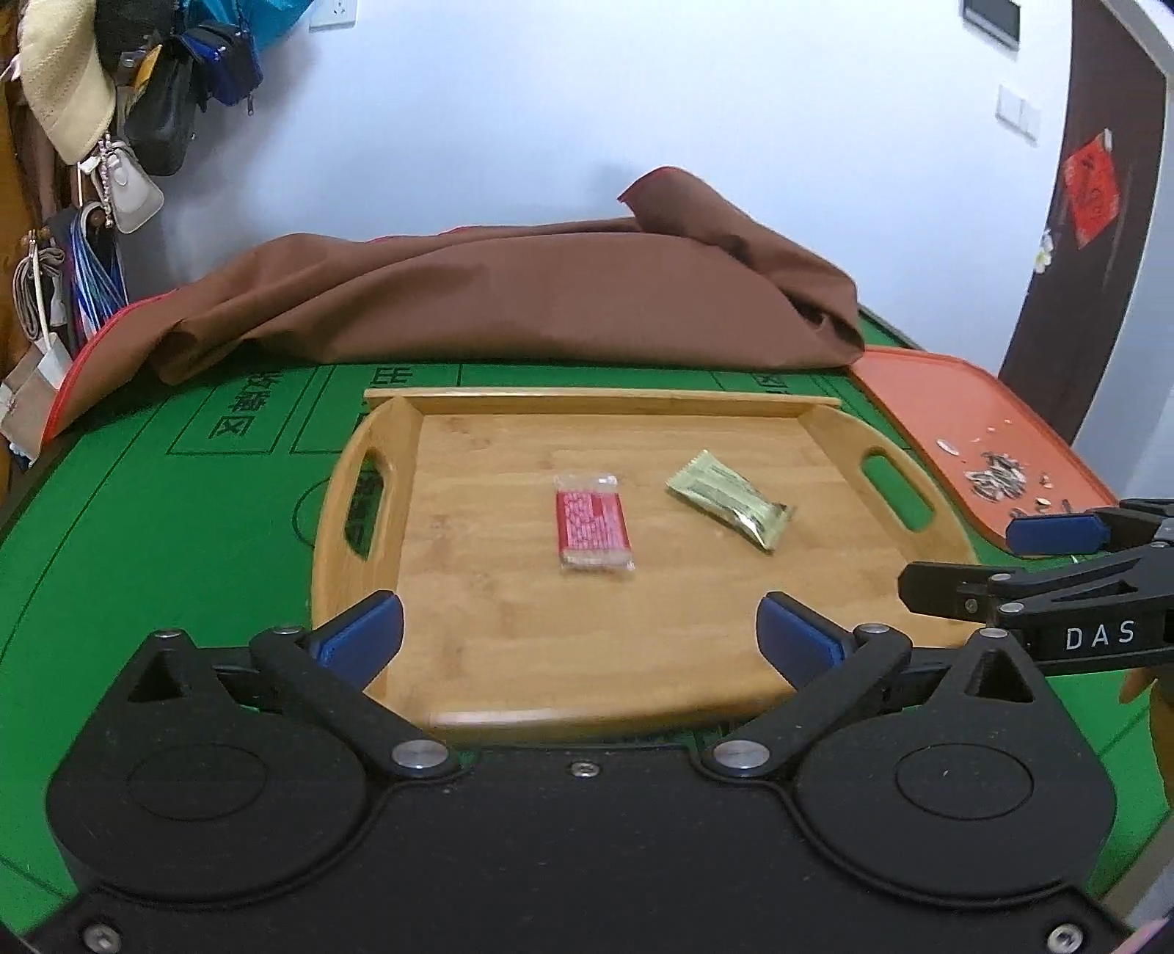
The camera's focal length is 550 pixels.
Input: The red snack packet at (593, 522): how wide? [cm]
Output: Roughly 3.7 cm.
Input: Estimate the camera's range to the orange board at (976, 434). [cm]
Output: Roughly 46.9 cm.
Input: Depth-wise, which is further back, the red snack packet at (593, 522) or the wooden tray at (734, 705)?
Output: The red snack packet.
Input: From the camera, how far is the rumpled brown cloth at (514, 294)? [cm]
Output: Roughly 47.5 cm.
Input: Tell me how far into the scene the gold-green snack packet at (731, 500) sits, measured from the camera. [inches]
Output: Roughly 12.4 in.
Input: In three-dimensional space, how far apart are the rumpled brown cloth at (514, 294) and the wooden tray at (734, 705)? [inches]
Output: Roughly 15.4 in.
